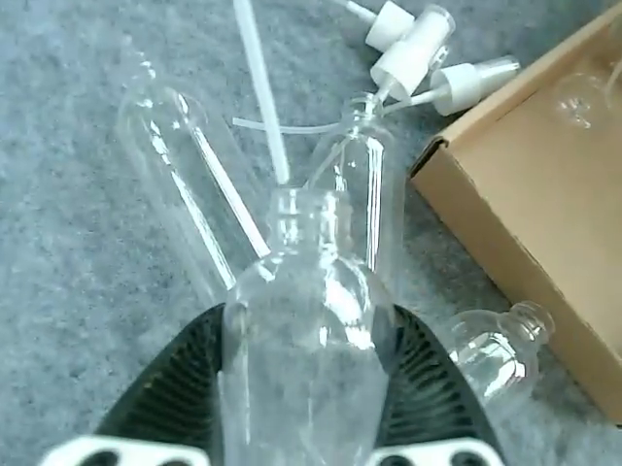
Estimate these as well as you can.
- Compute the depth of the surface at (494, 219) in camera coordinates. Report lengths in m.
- Estimated at 0.177 m.
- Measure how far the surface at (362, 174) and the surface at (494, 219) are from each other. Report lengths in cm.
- Just about 5.8 cm.
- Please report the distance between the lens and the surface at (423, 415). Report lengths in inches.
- Roughly 3.4 in from the viewpoint.
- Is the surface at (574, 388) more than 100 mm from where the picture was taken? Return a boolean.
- True
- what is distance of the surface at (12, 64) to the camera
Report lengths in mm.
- It's about 200 mm away.
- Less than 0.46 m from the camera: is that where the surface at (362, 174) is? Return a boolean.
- True
